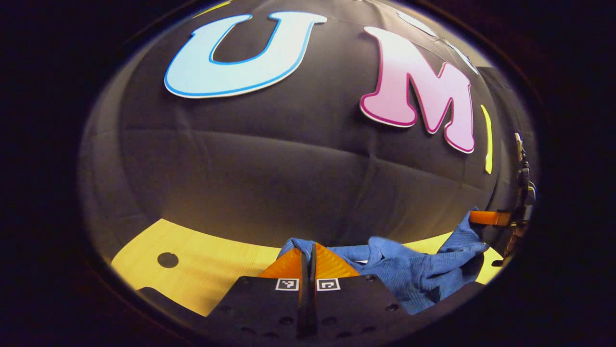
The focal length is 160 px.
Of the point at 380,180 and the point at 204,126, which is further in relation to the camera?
the point at 380,180

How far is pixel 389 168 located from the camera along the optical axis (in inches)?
10.12

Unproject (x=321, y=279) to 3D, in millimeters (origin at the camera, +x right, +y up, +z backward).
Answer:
(7, -62, -66)

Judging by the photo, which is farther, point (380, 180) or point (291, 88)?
point (380, 180)

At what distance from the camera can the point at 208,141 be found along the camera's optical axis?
0.212 meters

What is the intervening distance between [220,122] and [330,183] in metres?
0.221

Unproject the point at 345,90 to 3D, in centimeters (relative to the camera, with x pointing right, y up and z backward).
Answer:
(6.0, 15.7, -20.4)

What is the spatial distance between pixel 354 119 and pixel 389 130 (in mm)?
67

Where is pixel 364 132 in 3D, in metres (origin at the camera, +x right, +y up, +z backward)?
(0.093, 0.084, -0.234)

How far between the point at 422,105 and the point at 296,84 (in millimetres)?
232

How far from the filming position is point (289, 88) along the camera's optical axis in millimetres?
197

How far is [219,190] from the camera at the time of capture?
24.5 centimetres

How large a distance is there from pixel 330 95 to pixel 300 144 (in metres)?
0.102

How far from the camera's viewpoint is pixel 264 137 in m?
0.222

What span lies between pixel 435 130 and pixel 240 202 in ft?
1.349

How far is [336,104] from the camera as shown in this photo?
21.3cm

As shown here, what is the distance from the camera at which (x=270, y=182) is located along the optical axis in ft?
0.817

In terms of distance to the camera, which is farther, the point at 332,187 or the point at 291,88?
the point at 332,187

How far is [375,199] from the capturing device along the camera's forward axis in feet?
0.919

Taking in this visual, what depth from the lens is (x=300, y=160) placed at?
240 millimetres

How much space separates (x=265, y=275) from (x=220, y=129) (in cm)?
23.6
